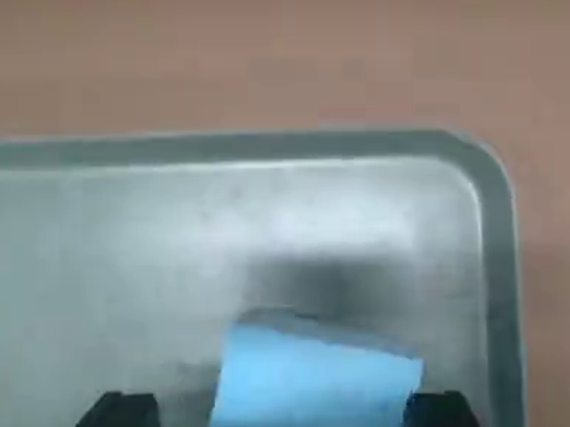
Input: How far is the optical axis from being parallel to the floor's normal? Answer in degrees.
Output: About 7 degrees
